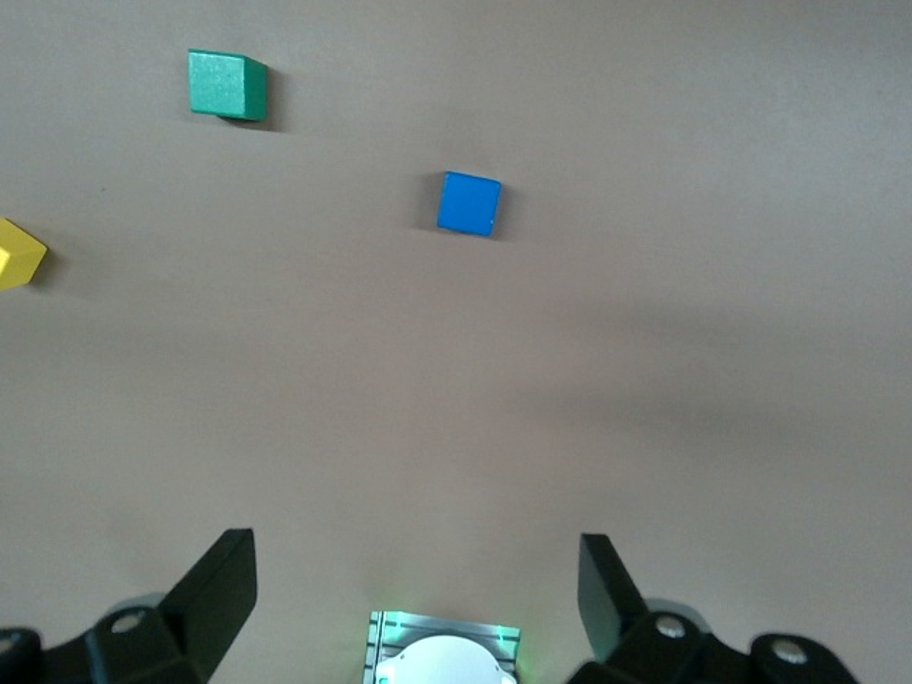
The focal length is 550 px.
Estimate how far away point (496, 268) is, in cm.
56.4
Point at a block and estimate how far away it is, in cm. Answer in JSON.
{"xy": [225, 81], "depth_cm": 46.4}
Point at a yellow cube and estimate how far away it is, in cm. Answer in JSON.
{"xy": [23, 252], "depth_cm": 53.2}
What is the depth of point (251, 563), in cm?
15.3
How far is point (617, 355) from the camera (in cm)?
59.2
